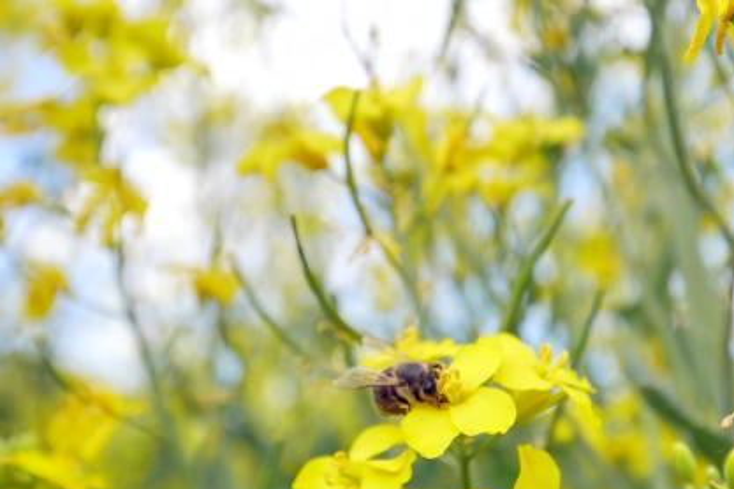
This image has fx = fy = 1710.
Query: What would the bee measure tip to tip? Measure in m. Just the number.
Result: 0.014
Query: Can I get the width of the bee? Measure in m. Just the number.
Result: 0.007
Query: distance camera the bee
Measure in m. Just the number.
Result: 0.226
